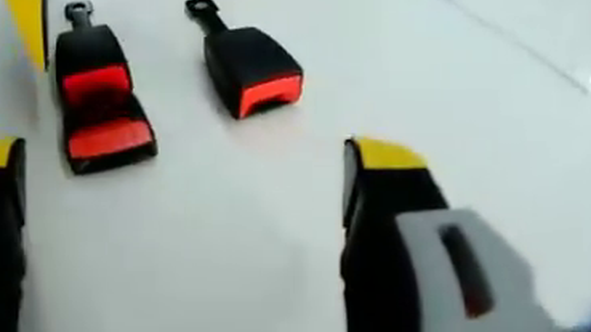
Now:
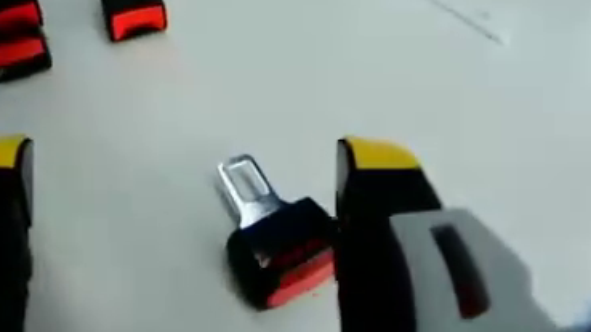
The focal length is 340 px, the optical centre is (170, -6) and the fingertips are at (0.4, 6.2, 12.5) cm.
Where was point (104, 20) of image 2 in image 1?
[216, 86]
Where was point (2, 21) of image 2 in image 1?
[78, 88]
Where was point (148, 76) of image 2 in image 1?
[277, 159]
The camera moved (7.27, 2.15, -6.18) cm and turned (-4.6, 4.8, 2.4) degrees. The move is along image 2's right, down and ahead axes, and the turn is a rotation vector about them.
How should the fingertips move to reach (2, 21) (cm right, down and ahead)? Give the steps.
In image 1: (78, 88)
Lens distortion: too large to triangulate
Depth by eye ≈ 26.7 cm
Right of the camera ≈ -14.5 cm
Down from the camera ≈ 2.4 cm
From the fingertips = (right, down, depth) - fingertips = (-14.5, 2.4, 26.7) - (0.4, 6.2, 12.5) = (-14.9, -3.8, 14.2) cm
Between the fingers? no
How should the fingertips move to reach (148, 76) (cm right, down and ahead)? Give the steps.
In image 1: (277, 159)
Lens distortion: too large to triangulate
Depth by eye ≈ 24.4 cm
Right of the camera = (x - centre x) · depth / focal length = (148 - 170) · 24.4 / 340 = -1.6 cm
Down from the camera = (y - centre y) · depth / focal length = (76 - (-6)) · 24.4 / 340 = 5.9 cm
From the fingertips = (right, down, depth) - fingertips = (-1.6, 5.9, 24.4) - (0.4, 6.2, 12.5) = (-2.0, -0.3, 11.9) cm
Between the fingers? no
